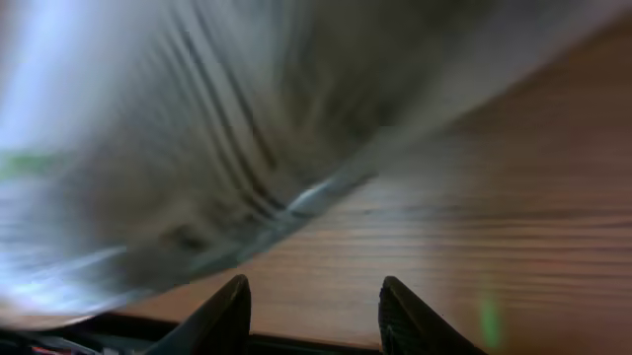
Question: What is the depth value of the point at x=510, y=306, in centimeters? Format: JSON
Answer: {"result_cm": 16.1}

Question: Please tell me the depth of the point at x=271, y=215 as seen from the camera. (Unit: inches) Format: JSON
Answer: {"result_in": 5.3}

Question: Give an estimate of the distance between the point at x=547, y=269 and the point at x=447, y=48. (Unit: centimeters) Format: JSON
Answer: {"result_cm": 11.2}

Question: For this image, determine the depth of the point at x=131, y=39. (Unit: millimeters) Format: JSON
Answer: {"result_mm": 82}

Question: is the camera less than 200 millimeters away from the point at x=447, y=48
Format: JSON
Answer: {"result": true}

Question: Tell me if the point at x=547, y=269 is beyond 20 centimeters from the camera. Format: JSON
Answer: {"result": false}

